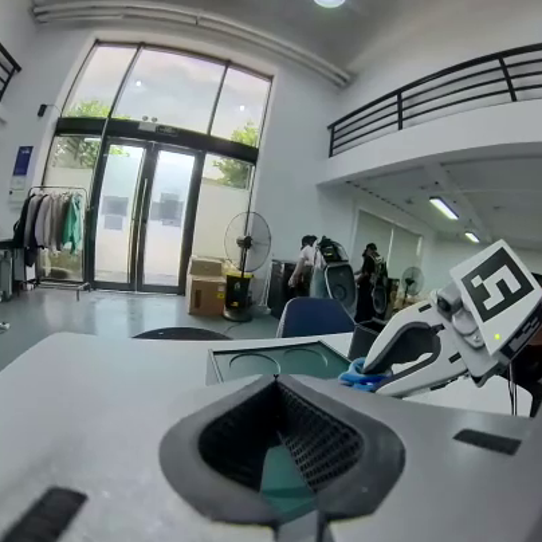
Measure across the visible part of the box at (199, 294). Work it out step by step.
Actual size ≈ 49.5 cm
Endpoints: (186, 294), (222, 296)
Size in the image = sqrt((222 - 186)^2 + (296 - 294)^2) = 36 px
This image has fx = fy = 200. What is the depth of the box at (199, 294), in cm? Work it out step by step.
Distance from the camera = focal length * actual size / size in the image = 200 * 49.5 / 36 = 275.0 cm
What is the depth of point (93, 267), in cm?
267.3
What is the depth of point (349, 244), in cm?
449.0
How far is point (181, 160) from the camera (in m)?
2.998
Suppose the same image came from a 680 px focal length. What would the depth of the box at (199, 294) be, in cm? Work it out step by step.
Distance from the camera = focal length * actual size / size in the image = 680 * 49.5 / 36 = 935.0 cm
